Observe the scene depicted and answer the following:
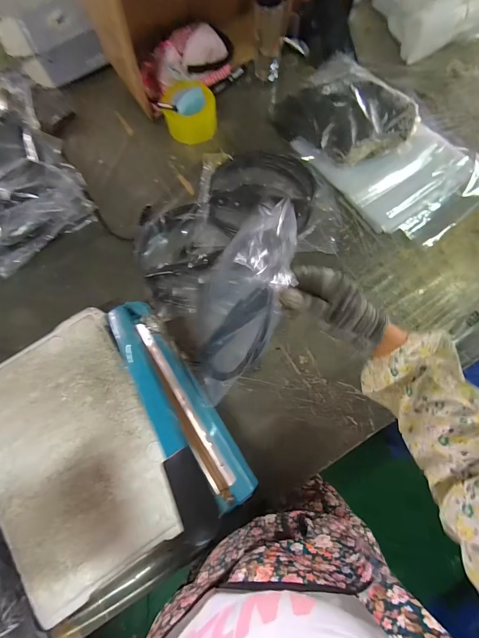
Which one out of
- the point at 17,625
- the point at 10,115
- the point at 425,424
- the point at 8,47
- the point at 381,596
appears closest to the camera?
the point at 381,596

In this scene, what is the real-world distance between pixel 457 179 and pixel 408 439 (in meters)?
0.617

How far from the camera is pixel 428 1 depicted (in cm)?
66.1

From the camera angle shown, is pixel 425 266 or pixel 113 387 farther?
pixel 425 266

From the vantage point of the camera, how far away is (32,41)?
670 mm

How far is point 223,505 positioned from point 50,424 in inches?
12.35

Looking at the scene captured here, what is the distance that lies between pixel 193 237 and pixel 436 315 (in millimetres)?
512

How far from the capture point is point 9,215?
0.523 m

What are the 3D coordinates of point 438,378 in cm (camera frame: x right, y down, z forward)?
(20.3, 6.1, 30.2)

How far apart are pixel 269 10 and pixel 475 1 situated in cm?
50.1

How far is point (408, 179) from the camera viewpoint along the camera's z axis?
25.62 inches

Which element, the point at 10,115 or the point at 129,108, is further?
the point at 129,108

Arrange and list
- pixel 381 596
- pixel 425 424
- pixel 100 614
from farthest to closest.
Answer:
pixel 100 614, pixel 425 424, pixel 381 596

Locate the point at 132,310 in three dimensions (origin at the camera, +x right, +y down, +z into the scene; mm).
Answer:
(-185, -14, 512)

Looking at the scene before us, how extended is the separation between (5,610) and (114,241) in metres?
0.631

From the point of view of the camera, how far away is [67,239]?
64.8 centimetres

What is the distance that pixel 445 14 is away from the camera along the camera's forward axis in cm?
66.1

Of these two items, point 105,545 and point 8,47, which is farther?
point 8,47

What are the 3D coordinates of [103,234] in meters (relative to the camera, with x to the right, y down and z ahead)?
(-0.299, -0.185, 0.648)

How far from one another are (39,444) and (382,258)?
2.377ft

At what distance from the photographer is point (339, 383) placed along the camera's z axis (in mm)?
556

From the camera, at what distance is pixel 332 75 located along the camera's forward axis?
661 millimetres

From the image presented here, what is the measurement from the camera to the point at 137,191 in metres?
0.677
